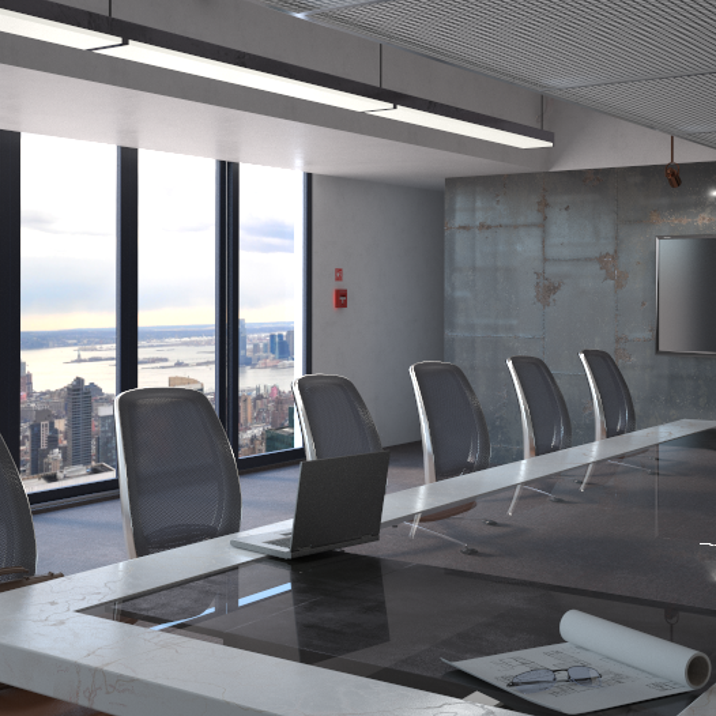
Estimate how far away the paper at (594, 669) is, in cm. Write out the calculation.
Opposite edges: (446, 660), (711, 669)
True size ≈ 51.7 cm
Size in the image = sqrt((711 - 446)^2 + (669 - 660)^2) = 265 px
Focal length ≈ 1210 px
Depth = focal length * true size / size in the image = 1210 * 51.7 / 265 = 236.1 cm
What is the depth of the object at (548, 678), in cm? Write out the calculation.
Opposite edges: (510, 680), (600, 674)
True size ≈ 17.1 cm
Size in the image = sqrt((600 - 510)^2 + (680 - 674)^2) = 90 px
Depth = focal length * true size / size in the image = 1210 * 17.1 / 90 = 229.9 cm
